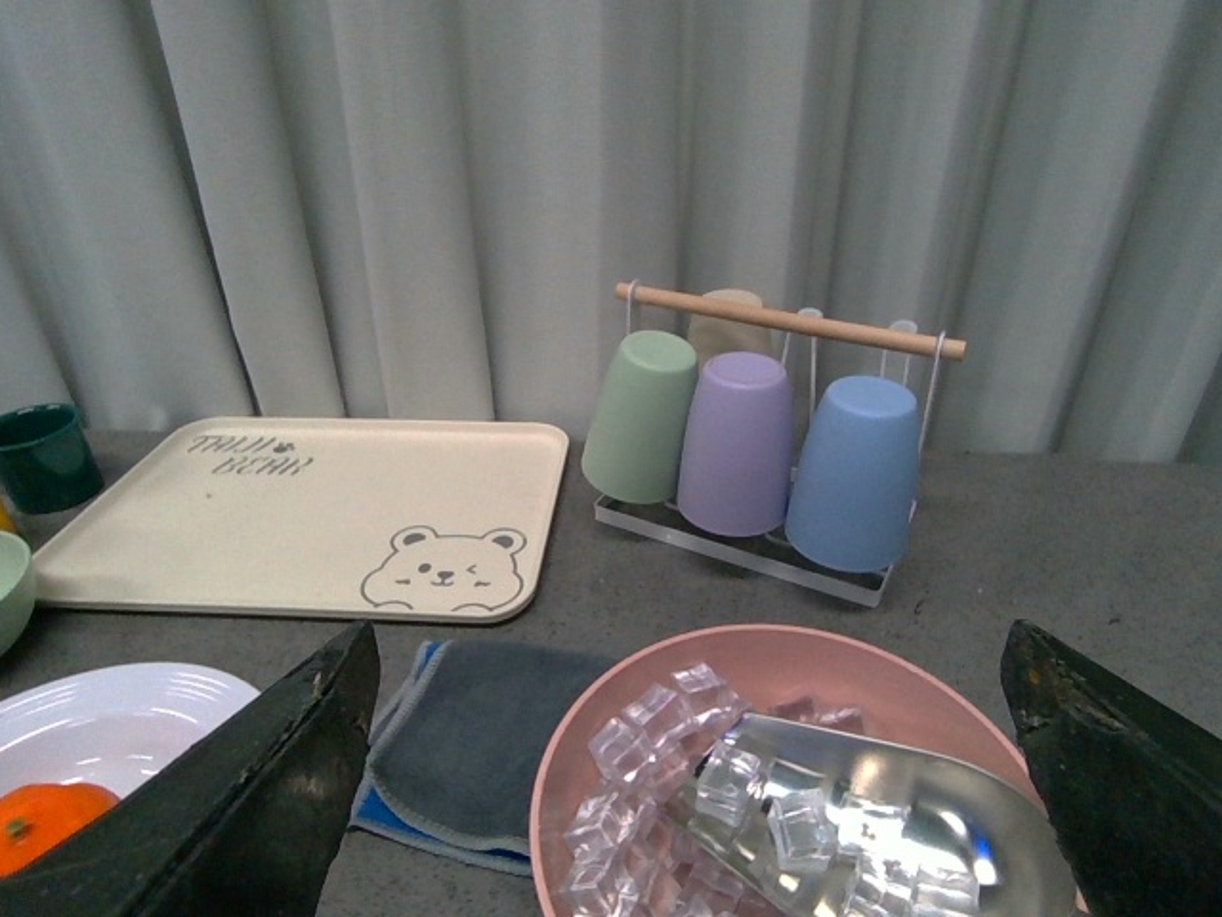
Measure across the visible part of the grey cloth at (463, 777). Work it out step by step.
Physical size ≈ 12.8 cm
Edge pixels: (437, 853), (511, 642)
Size in pixels = √((511 − 437)² + (853 − 642)²) = 224 px
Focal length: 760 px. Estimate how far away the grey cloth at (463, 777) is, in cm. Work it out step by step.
Distance = focal length × physical size / size in pixels = 760 × 12.8 / 224 = 43.4 cm
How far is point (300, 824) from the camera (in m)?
0.080
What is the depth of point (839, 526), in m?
0.467
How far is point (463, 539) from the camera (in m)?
0.595
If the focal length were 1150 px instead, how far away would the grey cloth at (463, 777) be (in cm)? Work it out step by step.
Distance = focal length × physical size / size in pixels = 1150 × 12.8 / 224 = 65.7 cm
